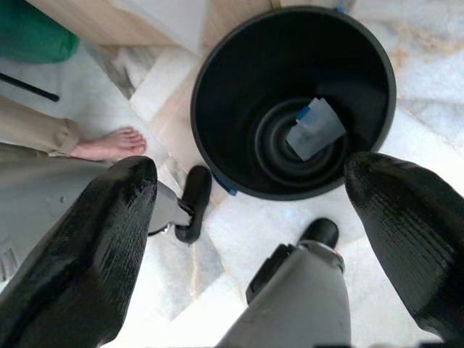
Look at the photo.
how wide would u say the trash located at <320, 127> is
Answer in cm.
about 11.6 centimeters

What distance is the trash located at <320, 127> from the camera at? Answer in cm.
about 63.9 centimeters

